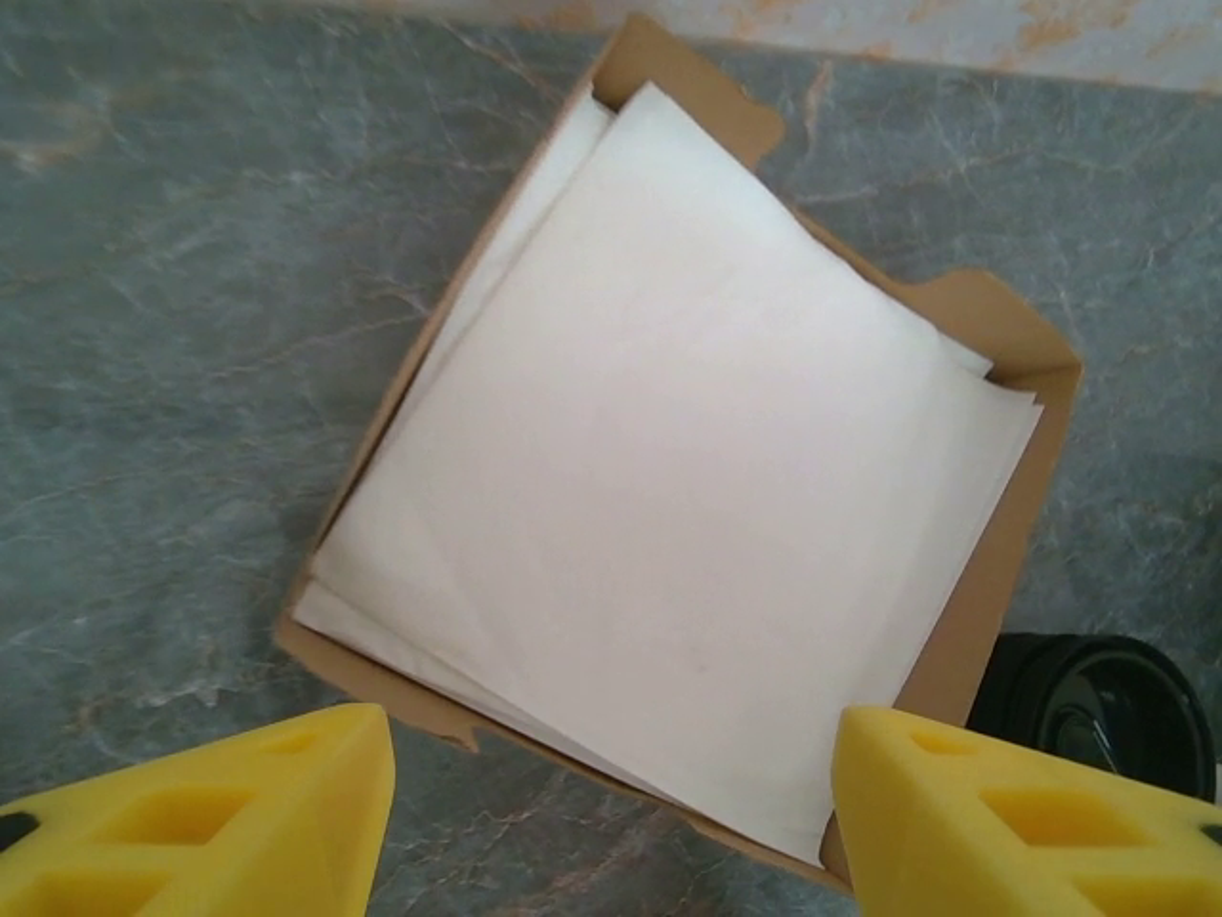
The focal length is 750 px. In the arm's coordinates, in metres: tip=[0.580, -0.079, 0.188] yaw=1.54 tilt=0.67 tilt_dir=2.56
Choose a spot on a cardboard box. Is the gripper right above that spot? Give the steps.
Cardboard box: at (974, 306)
Going straight down, the gripper lands at: (436, 624)
Error right in the picture ≈ 0.193 m
Error up in the picture ≈ 0.109 m
Picture right, in the arm's axes = (cos(yaw), sin(yaw)) = (cos(1.54), sin(1.54)) = (0.031, 1.000)
Picture up, in the arm's axes = (-sin(yaw), cos(yaw)) = (-1.000, 0.031)
Move = error right · picture right + error up · picture up = 0.193 · (0.031, 1.000) + 0.109 · (-1.000, 0.031) = (-0.103, 0.196) m
New position = tip + move = (0.580, -0.079) + (-0.103, 0.196) = (0.477, 0.117) m
Distance to move = √((-0.103)² + 0.196²) = 0.221 m
Lined up (within 0.02 m)? 0.221 ≥ 0.02, so no
